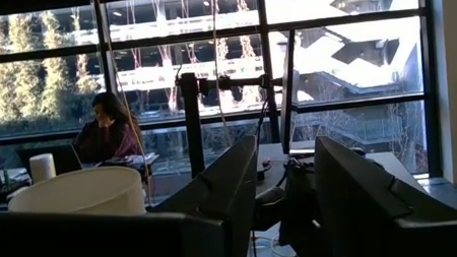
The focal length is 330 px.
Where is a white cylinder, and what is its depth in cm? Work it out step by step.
Pixel: (95, 191)
Opposite edges: (22, 190), (142, 190)
Apparent size = 142 - 22 = 120 px
True size ~ 15.6 cm
Distance from the camera = focal length * true size / apparent size = 330 * 15.6 / 120 = 42.9 cm
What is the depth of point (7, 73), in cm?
323.0
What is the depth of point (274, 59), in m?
3.296
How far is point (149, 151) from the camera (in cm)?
339.3
